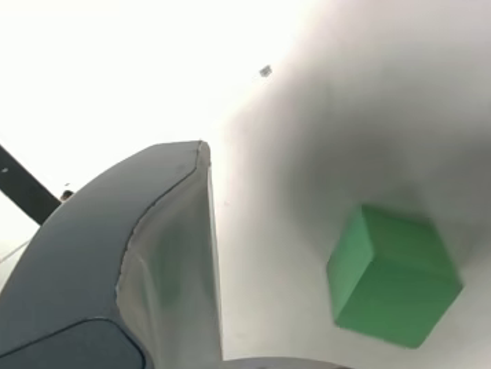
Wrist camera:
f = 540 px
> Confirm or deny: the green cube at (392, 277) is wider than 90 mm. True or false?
False
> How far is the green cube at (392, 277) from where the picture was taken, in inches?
8.4 in
